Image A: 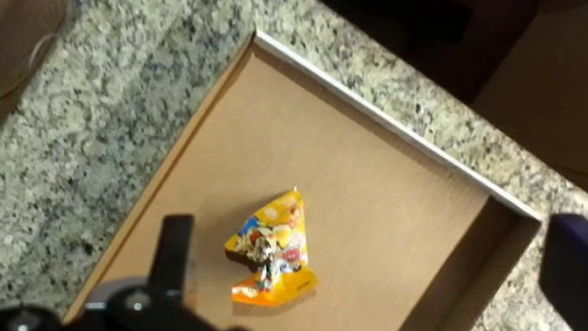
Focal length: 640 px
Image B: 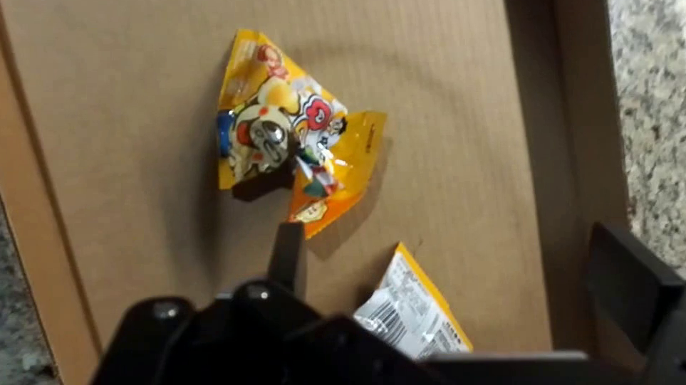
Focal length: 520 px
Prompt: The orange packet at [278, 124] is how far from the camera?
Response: 24.7 cm

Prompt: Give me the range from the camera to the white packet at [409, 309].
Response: 30.7 cm

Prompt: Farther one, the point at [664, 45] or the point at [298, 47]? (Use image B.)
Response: The point at [664, 45]

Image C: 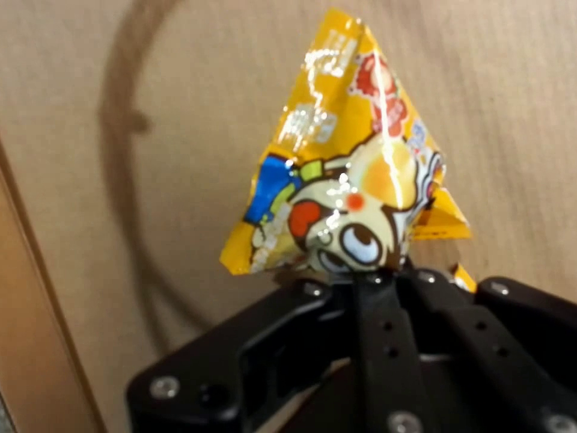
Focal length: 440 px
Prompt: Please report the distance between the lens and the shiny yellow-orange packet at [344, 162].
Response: 12.2 cm

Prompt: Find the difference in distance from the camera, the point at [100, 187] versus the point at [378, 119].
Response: 6.8 cm

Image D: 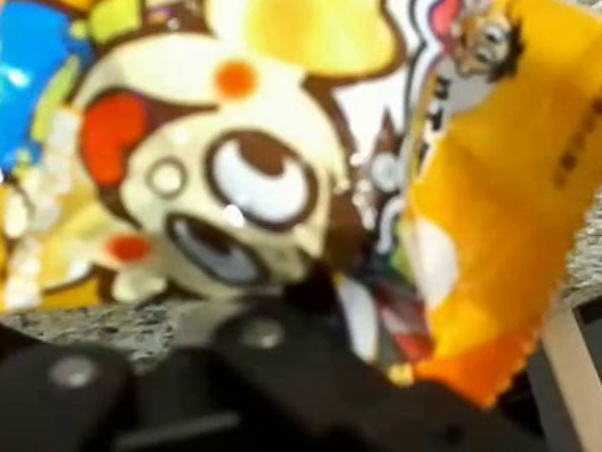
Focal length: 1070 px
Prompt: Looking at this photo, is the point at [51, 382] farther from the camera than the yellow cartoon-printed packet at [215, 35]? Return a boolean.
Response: False

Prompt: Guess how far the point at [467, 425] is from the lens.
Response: 9.3 cm

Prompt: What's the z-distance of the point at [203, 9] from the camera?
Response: 13.4 cm

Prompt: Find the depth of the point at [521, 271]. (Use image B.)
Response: 35.3 cm

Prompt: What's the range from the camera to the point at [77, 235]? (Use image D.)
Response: 14.0 cm

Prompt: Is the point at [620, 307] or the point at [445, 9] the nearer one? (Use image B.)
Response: The point at [620, 307]

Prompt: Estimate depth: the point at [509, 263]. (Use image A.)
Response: 62.6 cm

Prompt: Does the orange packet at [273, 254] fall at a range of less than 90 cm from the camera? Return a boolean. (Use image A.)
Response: True

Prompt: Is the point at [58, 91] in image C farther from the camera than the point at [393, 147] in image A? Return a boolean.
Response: False

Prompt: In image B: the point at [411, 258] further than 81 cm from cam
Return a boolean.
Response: False

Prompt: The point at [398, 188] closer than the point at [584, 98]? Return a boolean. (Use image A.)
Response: True

